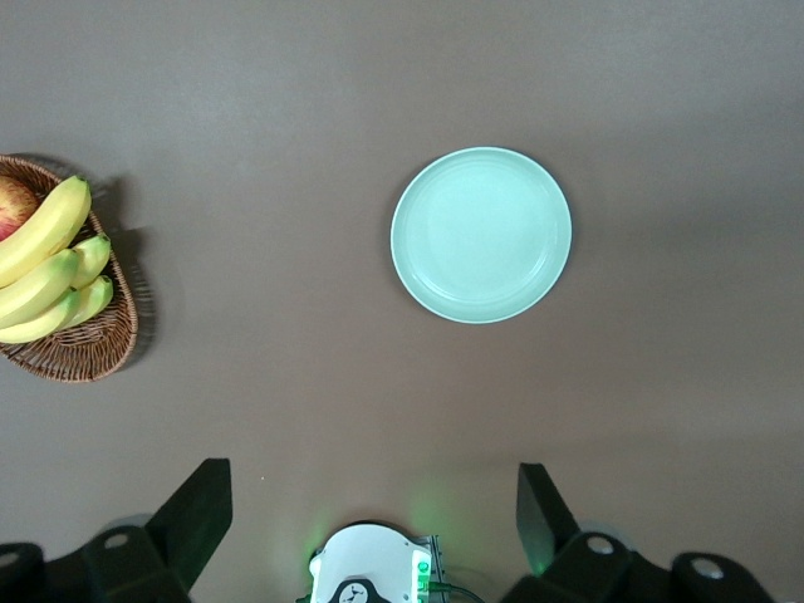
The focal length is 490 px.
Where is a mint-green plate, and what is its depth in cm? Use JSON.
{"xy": [481, 229], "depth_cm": 55.3}
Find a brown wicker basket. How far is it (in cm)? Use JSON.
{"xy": [84, 352], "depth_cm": 62.3}
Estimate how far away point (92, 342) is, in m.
0.622
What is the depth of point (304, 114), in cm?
52.1
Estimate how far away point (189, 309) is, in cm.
60.8
